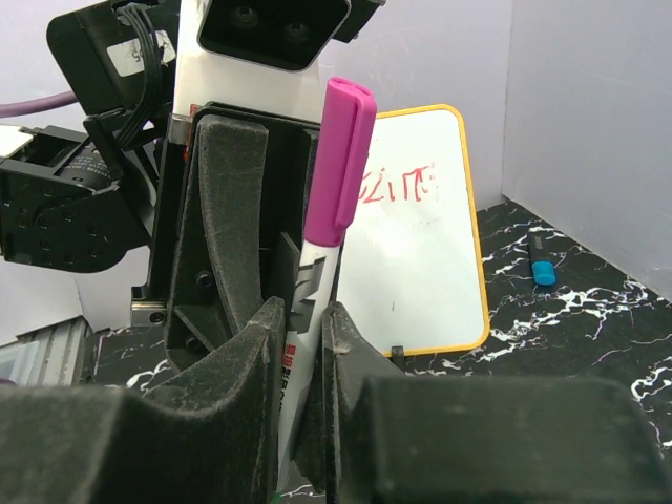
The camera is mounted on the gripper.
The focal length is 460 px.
1. What depth would a depth sensor at the camera report for the point at 160,103?
A) 6.2 cm B) 3.4 cm C) 20.6 cm D) 11.3 cm
C) 20.6 cm
2. Does the gap between the lens and the point at 146,365 exceed 50 cm?
A) Yes B) No
A) Yes
3. Is the point at 578,113 more in the foreground than the point at 456,297?
A) Yes B) No
B) No
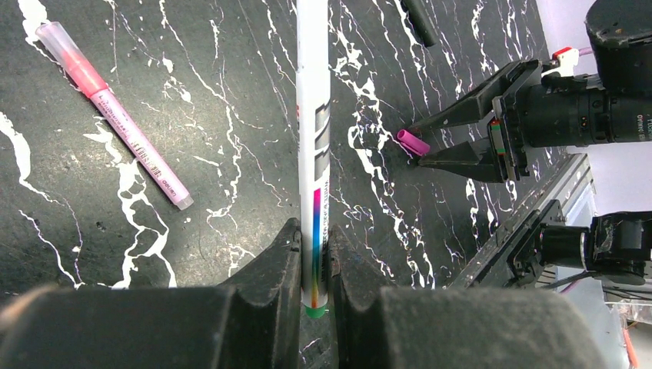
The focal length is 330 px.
4. What depth would a depth sensor at the camera report for the point at 503,244?
A) 46.5 cm B) 96.9 cm C) 22.3 cm D) 10.7 cm
A) 46.5 cm
5. Does the gap between the lens and the point at 101,151 exceed 30 cm?
A) No B) Yes
A) No
6. Is the point at 34,270 more in the foreground than the point at 155,227?
A) No B) Yes
B) Yes
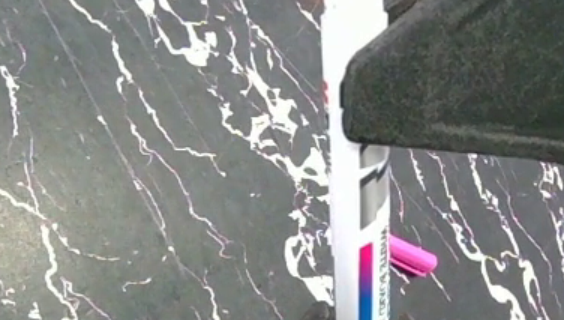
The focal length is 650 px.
7. What depth would a depth sensor at the camera report for the point at 236,114?
A) 66.2 cm B) 32.8 cm C) 94.0 cm D) 46.6 cm
B) 32.8 cm
8. Does the gap between the lens and the point at 203,262 exceed 20 cm?
A) Yes B) No
A) Yes
9. Is the point at 432,256 more in the foreground than the point at 188,298?
A) Yes B) No
B) No
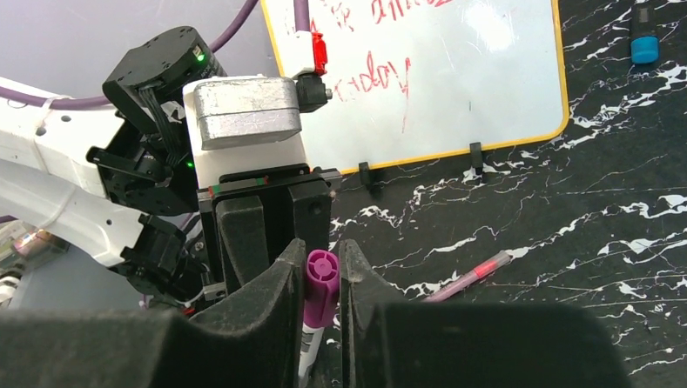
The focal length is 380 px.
10. What depth would a depth sensor at the camera report for the point at 371,284?
A) 5.5 cm B) 16.1 cm C) 9.4 cm
C) 9.4 cm
11. Does the gap between the lens and the point at 203,14 exceed 43 cm?
A) No B) Yes
B) Yes
12. Is the point at 226,214 more in the foreground than the point at 395,22?
A) Yes B) No
A) Yes
